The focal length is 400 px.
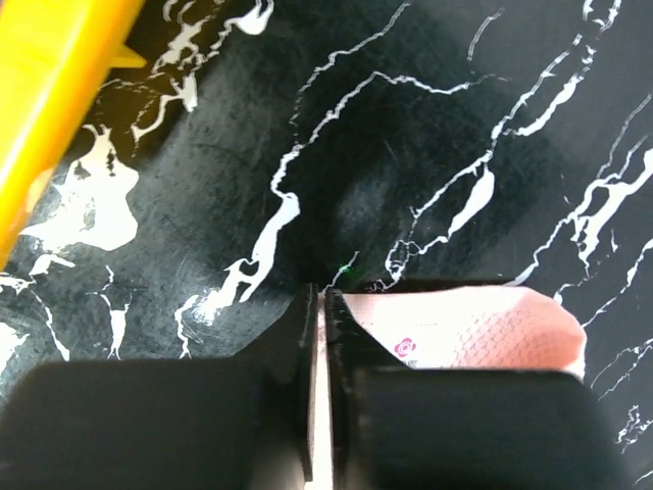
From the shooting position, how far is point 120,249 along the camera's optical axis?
0.13 metres

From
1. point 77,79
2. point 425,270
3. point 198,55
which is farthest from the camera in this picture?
point 425,270

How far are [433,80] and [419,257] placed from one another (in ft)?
0.21

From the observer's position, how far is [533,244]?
0.16 m

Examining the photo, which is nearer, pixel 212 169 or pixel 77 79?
pixel 77 79

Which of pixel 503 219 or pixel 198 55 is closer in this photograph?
pixel 198 55

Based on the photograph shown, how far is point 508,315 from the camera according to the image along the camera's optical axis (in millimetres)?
168

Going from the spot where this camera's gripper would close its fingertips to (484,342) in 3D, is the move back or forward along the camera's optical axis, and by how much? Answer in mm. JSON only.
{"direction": "forward", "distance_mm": 20}

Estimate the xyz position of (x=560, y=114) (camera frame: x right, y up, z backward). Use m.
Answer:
(0.084, 0.048, -0.142)

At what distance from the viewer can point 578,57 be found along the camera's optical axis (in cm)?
13.4

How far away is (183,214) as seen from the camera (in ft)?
0.43

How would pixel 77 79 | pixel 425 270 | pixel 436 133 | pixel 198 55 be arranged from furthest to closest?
pixel 425 270, pixel 436 133, pixel 198 55, pixel 77 79

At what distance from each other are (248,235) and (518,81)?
107 millimetres

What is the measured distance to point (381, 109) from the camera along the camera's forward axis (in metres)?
0.13

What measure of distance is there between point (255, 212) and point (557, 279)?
0.435 ft

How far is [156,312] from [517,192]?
0.14 m

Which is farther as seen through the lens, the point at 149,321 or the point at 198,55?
the point at 149,321

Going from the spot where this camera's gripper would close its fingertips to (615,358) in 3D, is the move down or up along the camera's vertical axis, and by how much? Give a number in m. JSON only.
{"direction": "down", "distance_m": 0.037}

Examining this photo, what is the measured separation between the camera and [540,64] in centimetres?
13.3

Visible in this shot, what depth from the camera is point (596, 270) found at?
0.572 ft

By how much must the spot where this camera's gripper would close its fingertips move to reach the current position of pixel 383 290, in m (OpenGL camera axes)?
(0.024, 0.003, -0.010)

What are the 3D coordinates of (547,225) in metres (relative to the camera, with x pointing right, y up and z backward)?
(0.089, 0.010, -0.160)

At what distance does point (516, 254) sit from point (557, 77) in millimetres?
68

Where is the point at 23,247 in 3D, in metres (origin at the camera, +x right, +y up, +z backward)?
(-0.098, 0.000, -0.127)

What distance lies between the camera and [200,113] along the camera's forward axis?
0.396 ft

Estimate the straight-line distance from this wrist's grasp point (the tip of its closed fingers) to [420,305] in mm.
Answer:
41

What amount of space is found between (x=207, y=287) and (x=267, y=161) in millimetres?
51
